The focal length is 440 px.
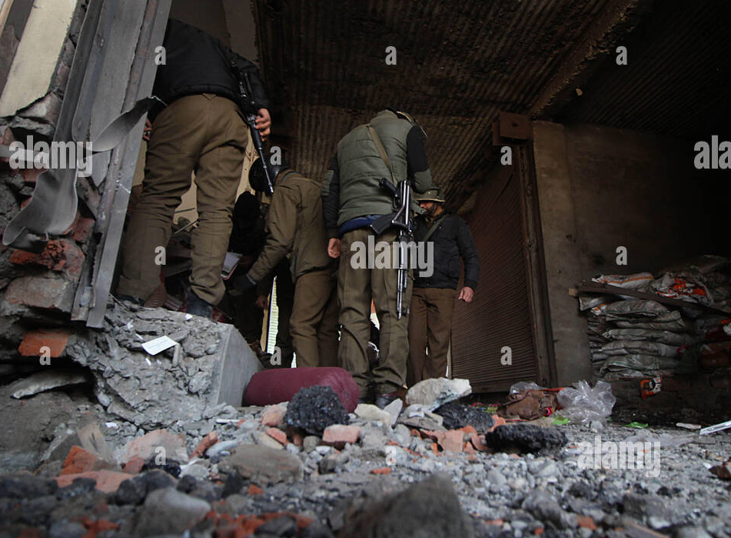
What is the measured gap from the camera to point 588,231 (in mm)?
4416

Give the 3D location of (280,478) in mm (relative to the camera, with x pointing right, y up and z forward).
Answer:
(-212, -531, 1109)

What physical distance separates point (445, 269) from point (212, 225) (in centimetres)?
213

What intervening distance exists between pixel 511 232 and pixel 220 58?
354 cm

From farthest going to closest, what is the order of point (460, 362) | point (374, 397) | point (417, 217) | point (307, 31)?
point (460, 362) → point (307, 31) → point (417, 217) → point (374, 397)

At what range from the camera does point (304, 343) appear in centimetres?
315

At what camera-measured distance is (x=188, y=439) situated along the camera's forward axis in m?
1.57

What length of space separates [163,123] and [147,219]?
554 mm

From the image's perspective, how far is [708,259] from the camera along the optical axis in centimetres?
370

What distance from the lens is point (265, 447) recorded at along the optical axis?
1.26m

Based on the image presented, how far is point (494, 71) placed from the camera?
429 cm

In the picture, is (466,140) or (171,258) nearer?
(171,258)

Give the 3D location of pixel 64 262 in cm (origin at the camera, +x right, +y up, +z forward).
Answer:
(-100, 2, 156)

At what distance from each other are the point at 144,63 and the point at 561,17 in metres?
3.26

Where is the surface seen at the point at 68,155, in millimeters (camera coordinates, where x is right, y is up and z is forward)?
(-969, 367, 1544)

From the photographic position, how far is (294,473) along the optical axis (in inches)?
44.4

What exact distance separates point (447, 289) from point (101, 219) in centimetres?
277

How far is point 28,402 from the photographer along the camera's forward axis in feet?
5.01

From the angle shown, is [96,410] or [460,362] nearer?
[96,410]

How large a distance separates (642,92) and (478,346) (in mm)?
3301

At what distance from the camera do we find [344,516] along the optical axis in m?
0.82

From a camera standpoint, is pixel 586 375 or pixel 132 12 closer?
pixel 132 12

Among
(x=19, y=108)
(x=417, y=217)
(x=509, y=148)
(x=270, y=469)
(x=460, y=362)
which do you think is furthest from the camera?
(x=460, y=362)
